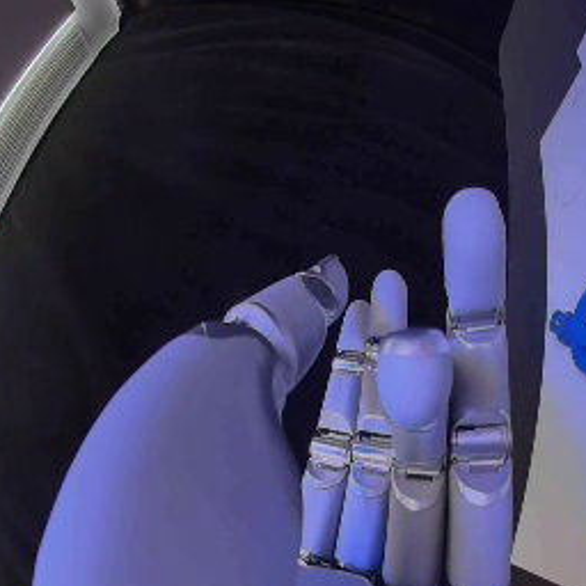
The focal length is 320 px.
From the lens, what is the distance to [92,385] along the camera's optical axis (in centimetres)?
64.7

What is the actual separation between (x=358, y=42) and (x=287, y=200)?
1.658ft

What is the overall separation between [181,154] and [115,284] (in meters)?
0.335

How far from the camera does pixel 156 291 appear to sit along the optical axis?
691 mm

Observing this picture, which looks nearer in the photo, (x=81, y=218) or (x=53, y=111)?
(x=81, y=218)

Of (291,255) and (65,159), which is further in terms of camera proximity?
(65,159)

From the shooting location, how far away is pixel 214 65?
37.10 inches

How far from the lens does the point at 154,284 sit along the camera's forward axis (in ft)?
2.290

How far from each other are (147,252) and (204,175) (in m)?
0.212

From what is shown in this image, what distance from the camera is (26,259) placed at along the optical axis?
85.7 cm

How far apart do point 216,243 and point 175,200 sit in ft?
0.596

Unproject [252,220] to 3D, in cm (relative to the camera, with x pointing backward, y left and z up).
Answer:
(-69.4, 8.7, 12.9)

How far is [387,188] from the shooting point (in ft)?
2.133

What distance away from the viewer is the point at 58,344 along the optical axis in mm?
709

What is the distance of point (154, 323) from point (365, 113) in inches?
24.99

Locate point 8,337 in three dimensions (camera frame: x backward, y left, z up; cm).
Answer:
(-76.7, 92.9, -6.0)

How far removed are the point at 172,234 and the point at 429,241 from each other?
1.885 ft

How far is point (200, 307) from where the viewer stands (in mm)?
651

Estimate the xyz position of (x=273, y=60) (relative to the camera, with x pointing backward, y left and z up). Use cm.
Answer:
(-88.0, 5.0, 56.6)

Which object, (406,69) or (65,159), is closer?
(406,69)

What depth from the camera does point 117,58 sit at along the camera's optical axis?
116.4cm
